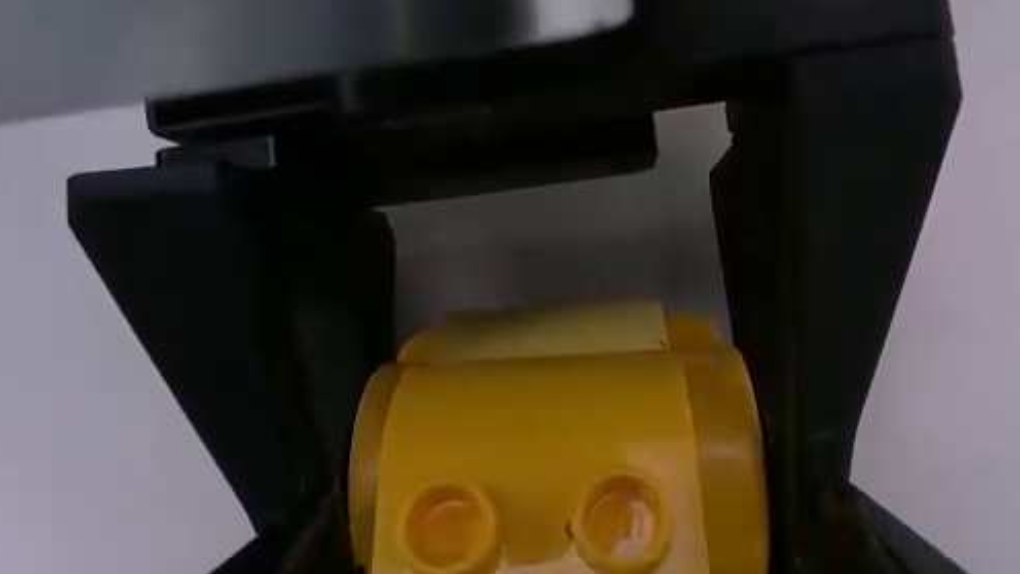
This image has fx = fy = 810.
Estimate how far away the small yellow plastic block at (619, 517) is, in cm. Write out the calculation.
Real size: about 4.6 cm
Edge pixels: (353, 534), (764, 509)
Size in the image = sqrt((764 - 353)^2 + (534 - 509)^2) = 412 px
Depth = focal length * real size / size in the image = 810 * 4.6 / 412 = 9.0 cm
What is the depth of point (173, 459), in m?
0.142
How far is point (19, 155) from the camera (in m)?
0.181
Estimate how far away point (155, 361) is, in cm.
9.6
